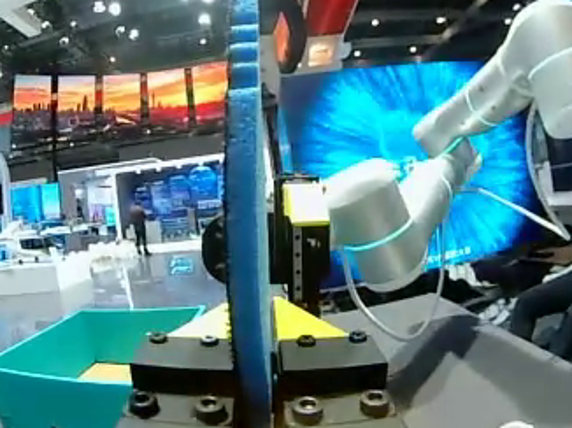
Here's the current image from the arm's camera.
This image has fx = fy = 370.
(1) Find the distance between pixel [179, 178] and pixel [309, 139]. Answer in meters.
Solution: 4.94 metres
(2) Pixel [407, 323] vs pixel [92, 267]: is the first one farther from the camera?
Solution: no
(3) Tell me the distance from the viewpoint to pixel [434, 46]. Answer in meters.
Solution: 6.98 metres
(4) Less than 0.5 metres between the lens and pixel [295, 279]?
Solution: yes
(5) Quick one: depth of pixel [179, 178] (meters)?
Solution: 6.90 metres
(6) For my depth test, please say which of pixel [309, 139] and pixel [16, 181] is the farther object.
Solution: pixel [16, 181]
